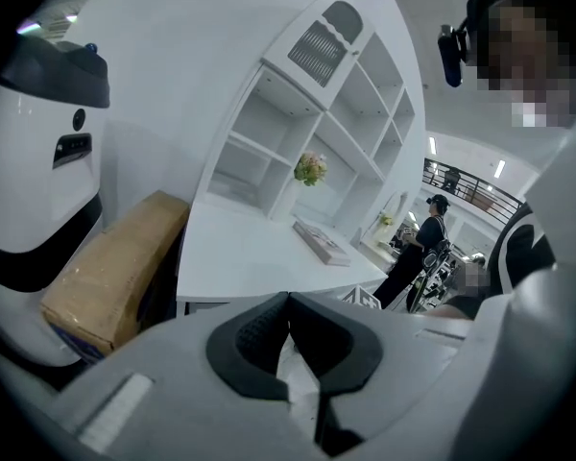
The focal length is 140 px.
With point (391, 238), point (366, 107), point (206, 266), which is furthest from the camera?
point (391, 238)

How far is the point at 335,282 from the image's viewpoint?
0.432 meters

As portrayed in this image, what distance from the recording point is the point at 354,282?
19.44 inches

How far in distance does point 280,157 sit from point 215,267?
44.0cm

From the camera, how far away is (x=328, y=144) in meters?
0.807

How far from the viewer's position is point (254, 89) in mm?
462

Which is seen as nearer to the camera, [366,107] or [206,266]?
[206,266]

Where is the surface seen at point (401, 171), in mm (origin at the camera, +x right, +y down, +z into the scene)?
(1410, -718, 1429)

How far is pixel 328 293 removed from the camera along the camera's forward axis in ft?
1.378

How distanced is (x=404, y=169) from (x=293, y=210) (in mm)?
1647

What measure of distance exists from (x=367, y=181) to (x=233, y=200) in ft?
3.224

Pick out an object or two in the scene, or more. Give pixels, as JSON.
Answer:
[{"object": "person", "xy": [425, 244]}]

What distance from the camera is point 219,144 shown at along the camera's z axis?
0.392m

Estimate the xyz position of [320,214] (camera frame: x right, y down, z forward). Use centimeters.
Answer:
(25.4, -12.5, 111.9)

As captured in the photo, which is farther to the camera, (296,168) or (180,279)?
(296,168)

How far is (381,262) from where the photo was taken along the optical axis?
1380 mm

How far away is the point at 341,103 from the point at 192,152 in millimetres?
903

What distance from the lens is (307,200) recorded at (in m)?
0.996
